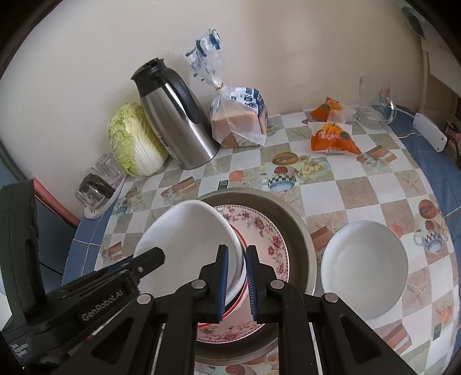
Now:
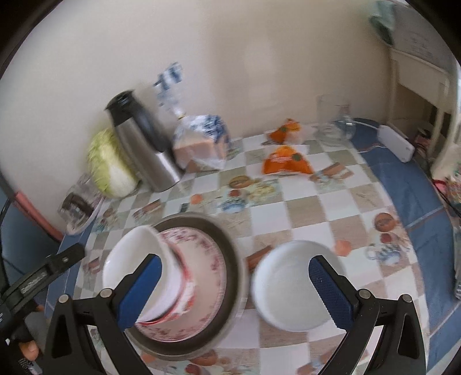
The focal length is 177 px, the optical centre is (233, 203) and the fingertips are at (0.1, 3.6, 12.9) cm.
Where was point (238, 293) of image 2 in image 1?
[307, 279]
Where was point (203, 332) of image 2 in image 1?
[262, 329]
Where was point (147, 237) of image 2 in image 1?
[199, 213]
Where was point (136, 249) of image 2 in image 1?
[182, 228]
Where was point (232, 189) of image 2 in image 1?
[276, 166]
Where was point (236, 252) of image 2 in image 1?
[301, 232]
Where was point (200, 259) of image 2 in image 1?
[254, 241]
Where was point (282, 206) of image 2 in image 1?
[334, 185]
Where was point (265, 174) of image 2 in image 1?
[312, 151]
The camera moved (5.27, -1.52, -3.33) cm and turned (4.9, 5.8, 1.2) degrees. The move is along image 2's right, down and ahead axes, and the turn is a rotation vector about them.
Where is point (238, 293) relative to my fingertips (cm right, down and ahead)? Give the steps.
Match in image 1: (307, 279)
Lens distortion: too large to triangulate
Depth by eye: about 18.5 cm
Right of the camera: about 0.6 cm
Down from the camera: about 10.3 cm
From the fingertips = (right, down, depth) - fingertips = (0.6, 10.3, 18.5) - (0.1, 3.6, 12.9) = (0.5, 6.7, 5.6) cm
Would the fingertips close on that exact spot? no
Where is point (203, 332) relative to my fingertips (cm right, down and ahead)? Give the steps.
Match in image 1: (262, 329)
Lens distortion: too large to triangulate
Depth by eye: about 16.6 cm
Right of the camera: about -3.5 cm
Down from the camera: about 15.2 cm
From the fingertips = (right, down, depth) - fingertips = (-3.5, 15.2, 16.6) - (0.1, 3.6, 12.9) = (-3.6, 11.6, 3.7) cm
Would the fingertips close on that exact spot? no
